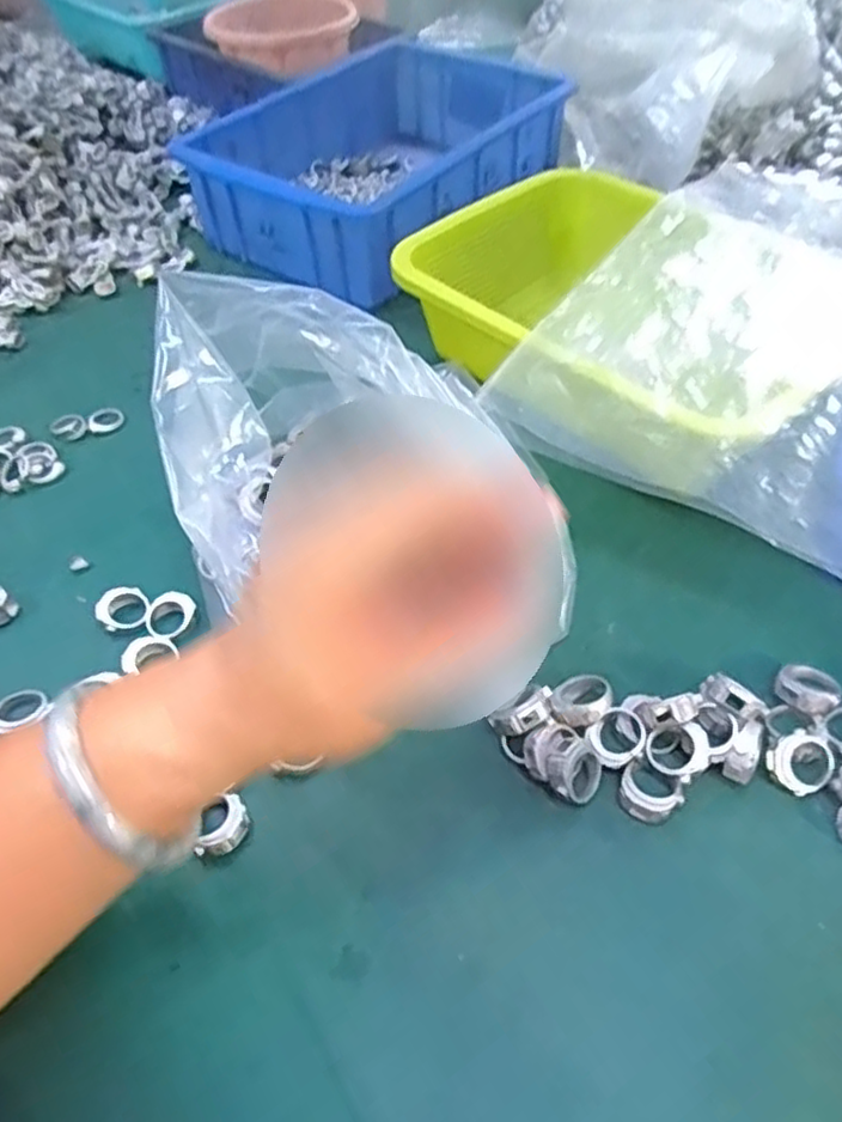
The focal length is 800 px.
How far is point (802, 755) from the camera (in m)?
0.337
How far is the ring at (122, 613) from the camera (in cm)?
41.3
